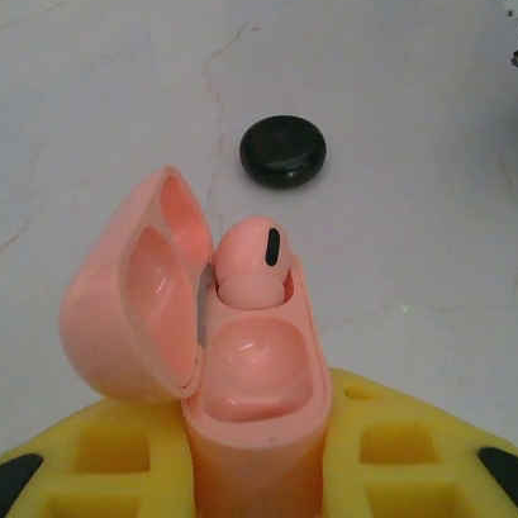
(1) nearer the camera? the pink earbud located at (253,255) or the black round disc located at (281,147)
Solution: the pink earbud
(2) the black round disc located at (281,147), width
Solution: 5 cm
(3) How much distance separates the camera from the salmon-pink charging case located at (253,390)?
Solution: 7 cm
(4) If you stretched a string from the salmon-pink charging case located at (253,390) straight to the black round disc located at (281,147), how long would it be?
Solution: 22 cm
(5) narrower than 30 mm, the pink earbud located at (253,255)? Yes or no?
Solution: yes
